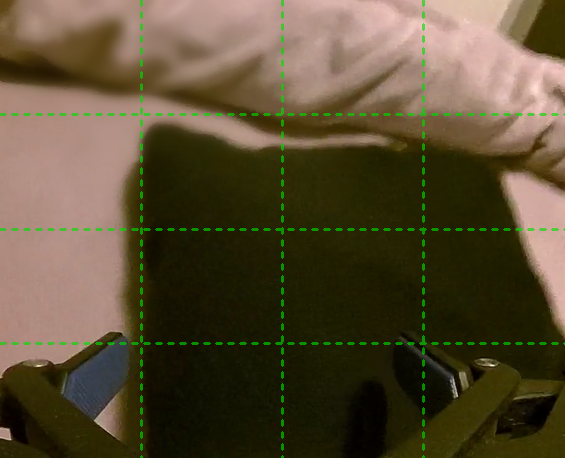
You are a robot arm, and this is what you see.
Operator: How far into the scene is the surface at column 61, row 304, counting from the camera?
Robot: It's about 235 mm away.
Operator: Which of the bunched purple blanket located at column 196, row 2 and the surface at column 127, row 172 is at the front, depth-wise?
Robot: Looks like the surface at column 127, row 172.
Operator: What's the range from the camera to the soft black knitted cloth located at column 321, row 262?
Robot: I'd say 204 mm.
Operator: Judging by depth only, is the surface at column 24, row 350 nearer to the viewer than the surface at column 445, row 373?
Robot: no
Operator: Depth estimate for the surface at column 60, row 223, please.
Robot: About 279 mm from the camera.
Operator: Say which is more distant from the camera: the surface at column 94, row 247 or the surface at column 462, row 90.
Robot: The surface at column 462, row 90, I'd say.
